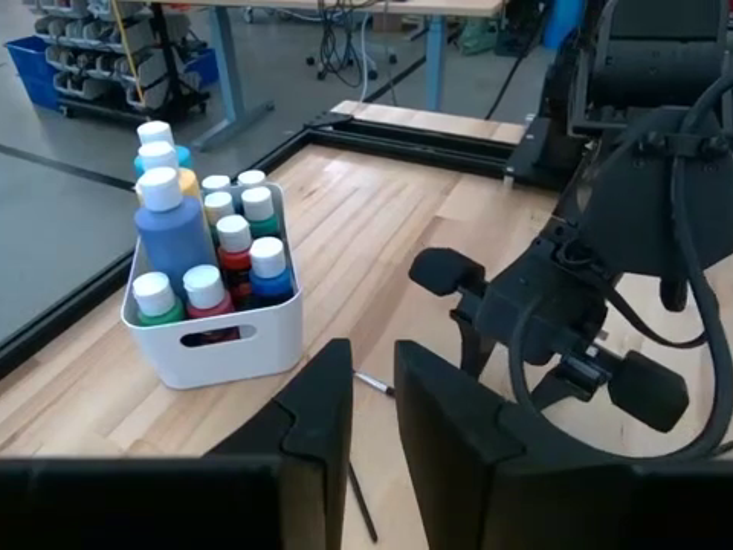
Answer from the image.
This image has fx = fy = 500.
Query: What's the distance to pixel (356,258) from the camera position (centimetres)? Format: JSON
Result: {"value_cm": 53.8}
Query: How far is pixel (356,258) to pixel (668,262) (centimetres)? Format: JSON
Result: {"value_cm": 33.5}
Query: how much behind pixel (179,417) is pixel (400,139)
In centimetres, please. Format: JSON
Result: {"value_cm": 37.3}
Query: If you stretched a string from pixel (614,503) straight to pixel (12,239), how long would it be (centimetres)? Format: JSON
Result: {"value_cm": 259.5}
